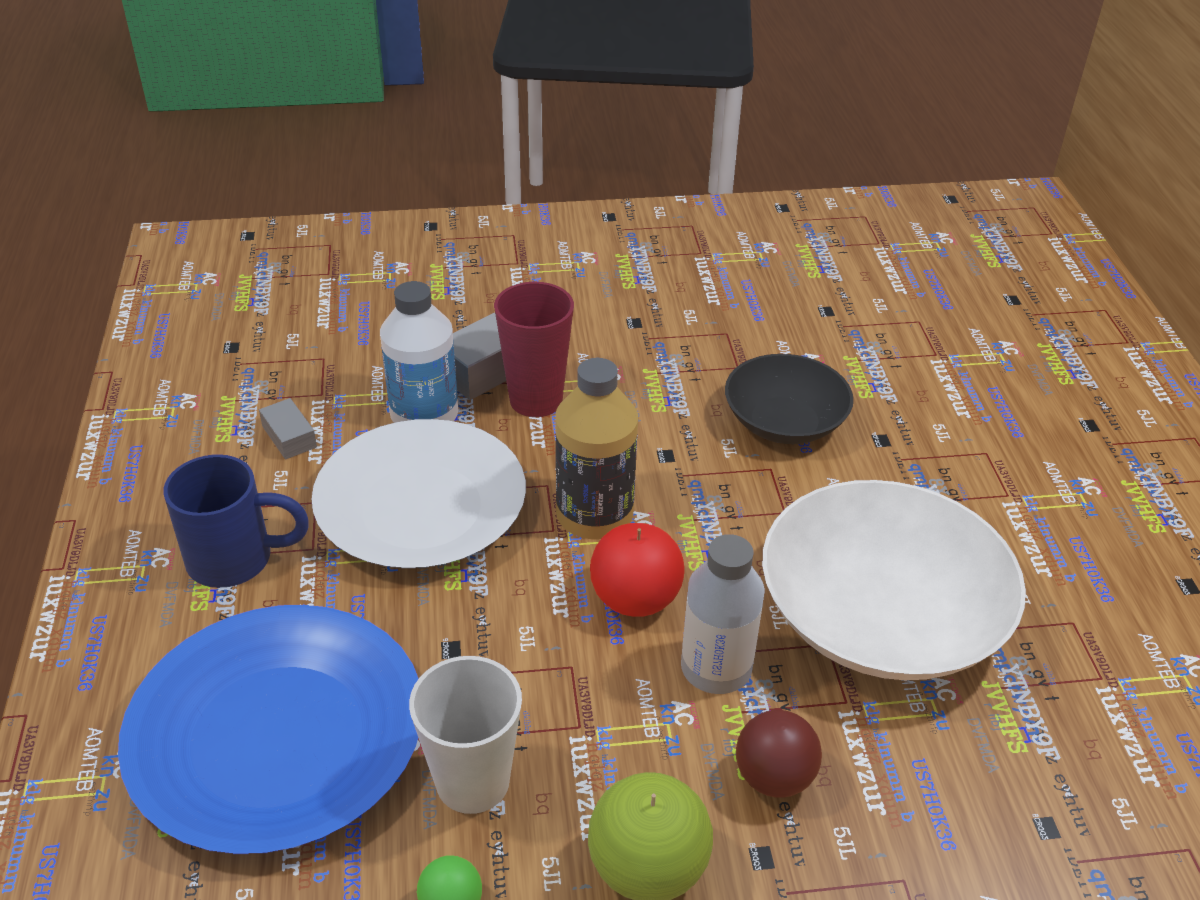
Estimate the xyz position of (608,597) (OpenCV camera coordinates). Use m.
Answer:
(0.006, 0.109, 0.942)

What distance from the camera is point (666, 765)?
34.41 inches

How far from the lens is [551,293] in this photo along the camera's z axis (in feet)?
3.642

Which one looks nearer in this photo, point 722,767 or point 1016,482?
point 722,767

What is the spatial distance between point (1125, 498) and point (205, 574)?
2.469 ft

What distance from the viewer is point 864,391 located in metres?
1.174

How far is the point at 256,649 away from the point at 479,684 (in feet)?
0.636

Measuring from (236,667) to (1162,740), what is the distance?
2.160 ft

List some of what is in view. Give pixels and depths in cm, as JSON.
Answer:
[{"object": "mug", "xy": [229, 531], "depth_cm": 95.0}, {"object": "bowl", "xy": [893, 579], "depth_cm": 99.8}]

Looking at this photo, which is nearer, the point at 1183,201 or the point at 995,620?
the point at 995,620

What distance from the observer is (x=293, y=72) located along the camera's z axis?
2.902m

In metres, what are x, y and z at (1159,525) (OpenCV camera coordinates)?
(0.461, 0.062, 1.053)

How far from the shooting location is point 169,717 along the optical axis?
0.883 metres

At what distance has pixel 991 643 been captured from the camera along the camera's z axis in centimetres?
91.3

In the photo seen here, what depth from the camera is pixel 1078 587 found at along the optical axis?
3.283ft

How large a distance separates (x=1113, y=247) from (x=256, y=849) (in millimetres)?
1049

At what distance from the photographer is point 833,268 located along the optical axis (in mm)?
1321

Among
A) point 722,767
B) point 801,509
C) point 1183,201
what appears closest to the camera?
point 722,767
